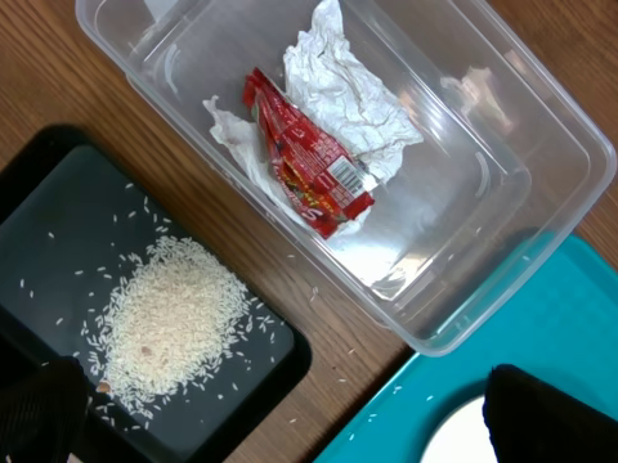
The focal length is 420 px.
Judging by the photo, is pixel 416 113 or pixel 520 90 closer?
pixel 520 90

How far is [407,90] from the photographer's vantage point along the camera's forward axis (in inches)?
14.22

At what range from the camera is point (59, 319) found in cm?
33.4

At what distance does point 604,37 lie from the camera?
0.387 m

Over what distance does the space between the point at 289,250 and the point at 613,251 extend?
30.2cm

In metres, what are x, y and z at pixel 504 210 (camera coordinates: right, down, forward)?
(0.171, -0.019, 0.376)

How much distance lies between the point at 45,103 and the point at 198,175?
0.135 meters

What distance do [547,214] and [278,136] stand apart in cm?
24.3

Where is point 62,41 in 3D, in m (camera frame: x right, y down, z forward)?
(-0.199, -0.154, 0.325)

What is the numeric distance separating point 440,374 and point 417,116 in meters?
0.229

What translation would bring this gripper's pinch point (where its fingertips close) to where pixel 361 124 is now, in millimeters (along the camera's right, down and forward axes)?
(45, -116, 227)

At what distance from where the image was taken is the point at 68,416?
0.282ft

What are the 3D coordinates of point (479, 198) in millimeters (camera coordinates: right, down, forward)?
(149, -29, 375)

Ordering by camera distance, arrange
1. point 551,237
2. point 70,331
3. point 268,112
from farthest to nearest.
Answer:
1. point 70,331
2. point 268,112
3. point 551,237

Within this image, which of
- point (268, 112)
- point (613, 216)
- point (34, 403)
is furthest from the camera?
point (613, 216)

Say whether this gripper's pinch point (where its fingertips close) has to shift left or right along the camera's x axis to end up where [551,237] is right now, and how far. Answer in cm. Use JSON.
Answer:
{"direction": "right", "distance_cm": 16.4}

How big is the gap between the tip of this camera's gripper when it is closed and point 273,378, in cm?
28.0

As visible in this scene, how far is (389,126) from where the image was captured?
325 mm

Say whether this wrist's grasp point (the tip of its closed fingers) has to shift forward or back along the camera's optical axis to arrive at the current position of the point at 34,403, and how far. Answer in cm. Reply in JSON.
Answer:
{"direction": "back", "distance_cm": 2.1}

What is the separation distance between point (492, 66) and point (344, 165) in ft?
0.408

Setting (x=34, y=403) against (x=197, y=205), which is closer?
(x=34, y=403)

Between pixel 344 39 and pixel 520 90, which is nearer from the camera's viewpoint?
pixel 520 90

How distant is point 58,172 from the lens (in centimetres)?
32.8

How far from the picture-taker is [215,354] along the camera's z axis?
0.351 metres

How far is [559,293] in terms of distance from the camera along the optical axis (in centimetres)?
39.0

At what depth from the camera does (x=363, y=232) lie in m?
0.364

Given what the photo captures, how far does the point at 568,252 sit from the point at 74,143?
43.6cm
